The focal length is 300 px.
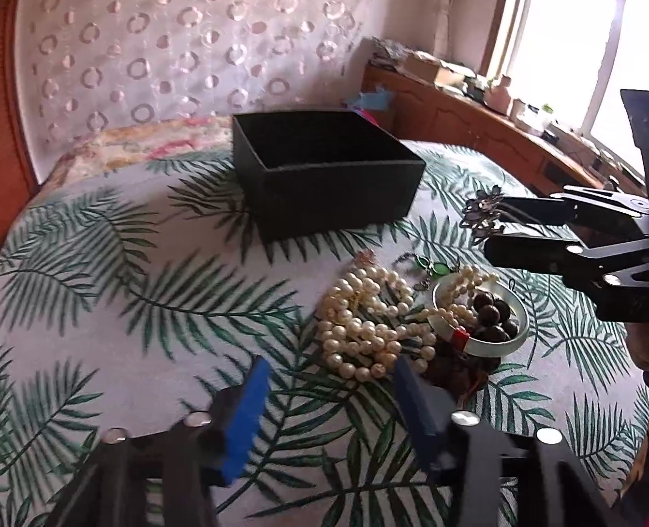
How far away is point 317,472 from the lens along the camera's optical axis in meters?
0.11

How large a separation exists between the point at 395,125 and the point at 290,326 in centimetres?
195.1

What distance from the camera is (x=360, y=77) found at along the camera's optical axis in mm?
1916

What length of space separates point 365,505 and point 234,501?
0.06m

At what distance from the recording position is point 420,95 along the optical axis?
59.84 inches

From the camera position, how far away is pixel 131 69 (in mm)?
1241

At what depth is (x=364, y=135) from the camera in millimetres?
270

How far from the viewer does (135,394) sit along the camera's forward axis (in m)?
0.12

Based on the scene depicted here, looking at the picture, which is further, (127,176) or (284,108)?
(284,108)

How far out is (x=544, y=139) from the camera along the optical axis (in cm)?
112.4

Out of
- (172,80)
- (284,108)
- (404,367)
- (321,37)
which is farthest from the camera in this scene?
(284,108)

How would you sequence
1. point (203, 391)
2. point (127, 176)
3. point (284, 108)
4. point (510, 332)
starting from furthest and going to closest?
point (284, 108)
point (127, 176)
point (510, 332)
point (203, 391)

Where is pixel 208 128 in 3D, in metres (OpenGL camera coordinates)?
(-0.484, 0.572, -1.094)

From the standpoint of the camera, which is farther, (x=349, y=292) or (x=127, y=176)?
(x=127, y=176)

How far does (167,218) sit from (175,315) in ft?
0.32

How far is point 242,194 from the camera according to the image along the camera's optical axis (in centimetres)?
24.5

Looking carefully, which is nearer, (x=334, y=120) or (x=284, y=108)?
(x=334, y=120)

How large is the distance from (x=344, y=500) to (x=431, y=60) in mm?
1919

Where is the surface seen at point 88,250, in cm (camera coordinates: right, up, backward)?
(-18.4, 1.5, -17.8)

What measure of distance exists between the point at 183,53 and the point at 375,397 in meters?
2.04

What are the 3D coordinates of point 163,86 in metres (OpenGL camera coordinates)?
(-1.007, 1.136, -1.428)

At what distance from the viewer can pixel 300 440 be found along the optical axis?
0.379 feet

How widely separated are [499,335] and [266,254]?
0.15m
